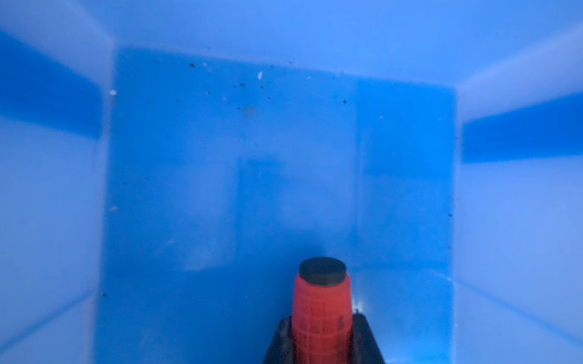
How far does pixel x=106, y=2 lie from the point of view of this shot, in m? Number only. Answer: 0.073
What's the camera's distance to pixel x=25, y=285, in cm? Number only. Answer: 7.0
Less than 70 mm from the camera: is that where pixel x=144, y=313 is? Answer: no
